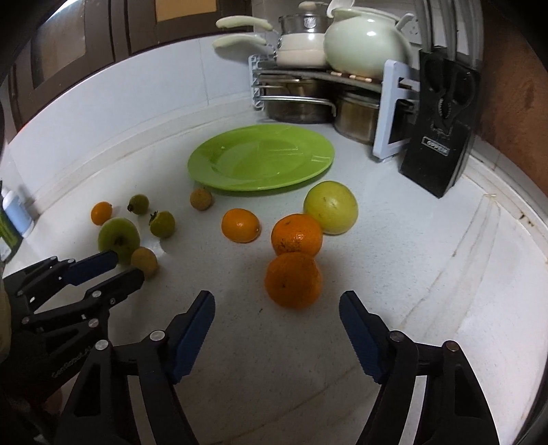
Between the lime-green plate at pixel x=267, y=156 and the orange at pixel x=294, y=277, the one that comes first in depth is the orange.
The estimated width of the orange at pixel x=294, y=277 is four centimetres.
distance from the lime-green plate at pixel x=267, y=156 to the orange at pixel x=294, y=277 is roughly twenty-three centimetres
